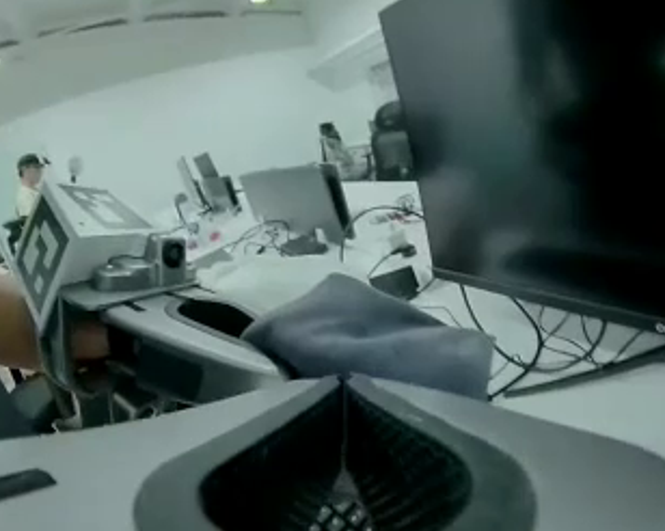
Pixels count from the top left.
- In terms of depth, which comes first from the camera: the surface at x=171, y=212 or the surface at x=458, y=85? Answer in a sentence.
- That's the surface at x=458, y=85.
- In terms of depth, which comes first from the camera: the surface at x=258, y=96 or the surface at x=363, y=167? Answer in a sentence.
- That's the surface at x=363, y=167.
- In terms of depth, which comes first from the camera: the surface at x=512, y=251 or the surface at x=506, y=106? Answer in a sentence.
- That's the surface at x=506, y=106.
- Where along the depth axis is the surface at x=227, y=128, counting from the camera? (Unit: m) Answer in a sentence.
- Its depth is about 3.92 m.
- How long would a straight line from the surface at x=506, y=106 to the surface at x=363, y=167 be? (Unit: m) Tell me briefly.
- Just about 3.36 m.
